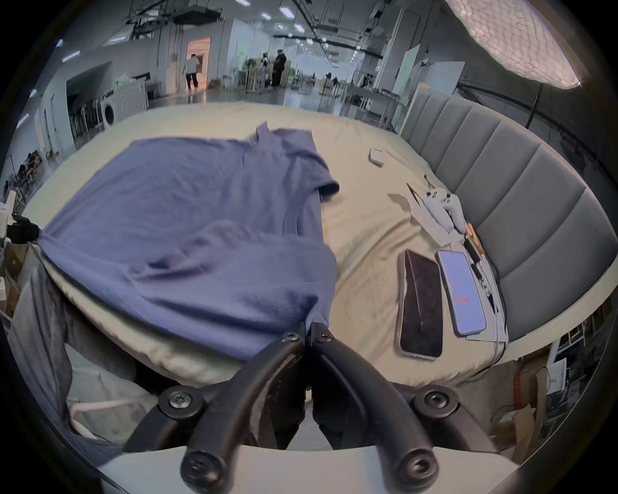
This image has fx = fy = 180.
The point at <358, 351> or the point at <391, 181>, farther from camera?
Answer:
the point at <391, 181>
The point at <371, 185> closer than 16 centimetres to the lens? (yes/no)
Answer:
no
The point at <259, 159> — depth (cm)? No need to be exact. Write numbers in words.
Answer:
thirty-six centimetres
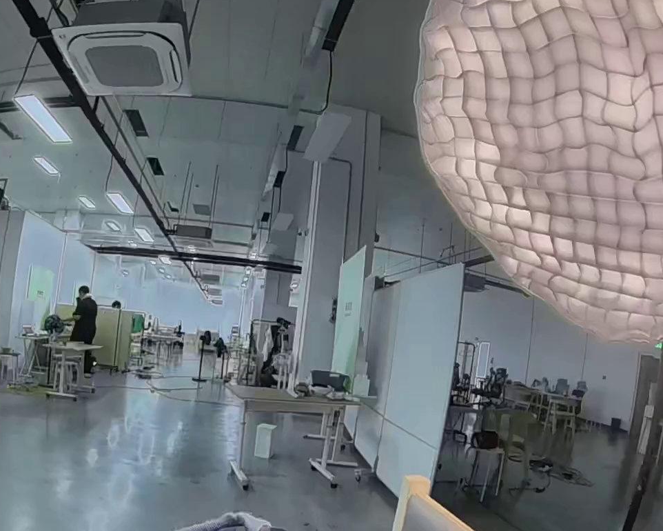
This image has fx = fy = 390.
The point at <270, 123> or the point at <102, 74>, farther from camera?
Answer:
the point at <270, 123>
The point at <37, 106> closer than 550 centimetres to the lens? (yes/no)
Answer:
yes
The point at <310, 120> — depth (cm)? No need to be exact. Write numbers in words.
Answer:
six hundred thirty-three centimetres
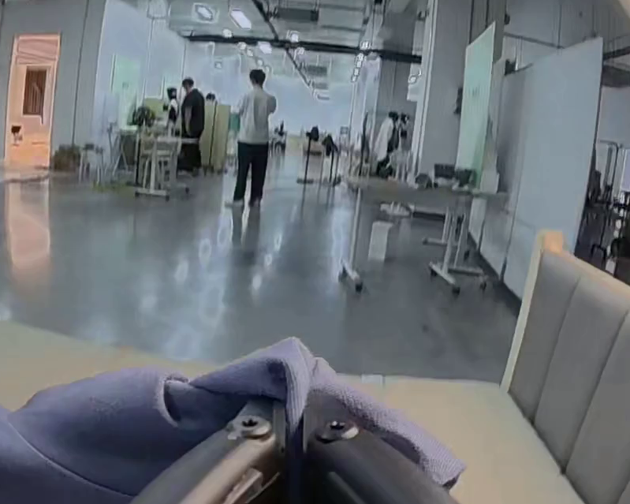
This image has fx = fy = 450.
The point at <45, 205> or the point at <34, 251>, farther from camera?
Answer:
the point at <45, 205>
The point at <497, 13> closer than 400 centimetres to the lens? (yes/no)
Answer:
no
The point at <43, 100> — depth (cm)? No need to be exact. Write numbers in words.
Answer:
six hundred twenty centimetres
